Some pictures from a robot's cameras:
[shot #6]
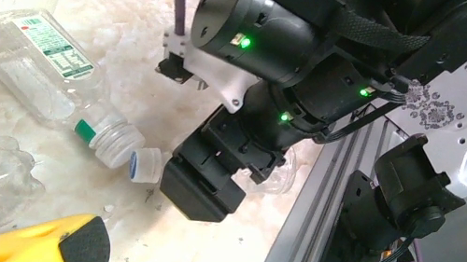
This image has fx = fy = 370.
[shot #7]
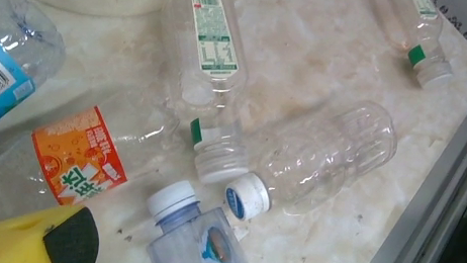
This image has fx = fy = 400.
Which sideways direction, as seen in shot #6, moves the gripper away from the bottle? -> right
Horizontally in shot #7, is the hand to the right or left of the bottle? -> left
